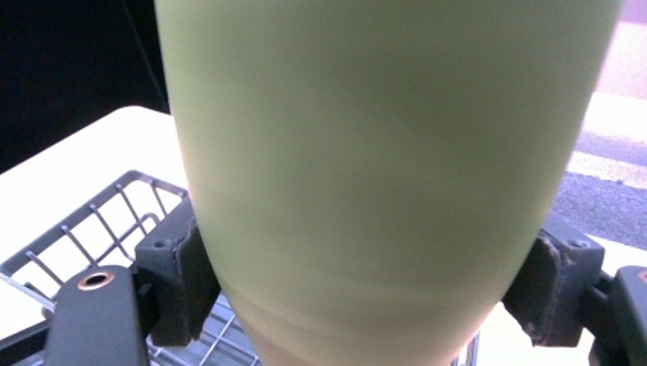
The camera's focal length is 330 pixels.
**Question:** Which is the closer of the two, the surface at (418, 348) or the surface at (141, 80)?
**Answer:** the surface at (418, 348)

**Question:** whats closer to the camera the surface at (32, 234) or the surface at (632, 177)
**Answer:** the surface at (32, 234)

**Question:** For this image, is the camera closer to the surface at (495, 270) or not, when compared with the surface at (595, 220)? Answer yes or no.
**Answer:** yes

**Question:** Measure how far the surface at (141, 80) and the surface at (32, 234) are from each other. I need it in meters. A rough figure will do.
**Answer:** 1.2 m

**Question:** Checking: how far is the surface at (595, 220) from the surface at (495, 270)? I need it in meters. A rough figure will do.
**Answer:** 1.6 m

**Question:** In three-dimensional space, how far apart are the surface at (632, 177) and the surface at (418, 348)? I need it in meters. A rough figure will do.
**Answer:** 1.9 m

